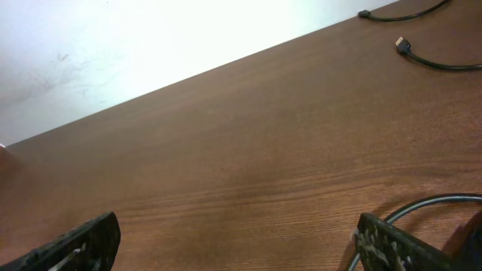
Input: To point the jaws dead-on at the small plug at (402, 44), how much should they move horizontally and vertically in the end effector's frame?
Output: right: 244 mm and up: 44 mm
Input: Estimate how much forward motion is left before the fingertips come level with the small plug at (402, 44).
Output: 318 mm
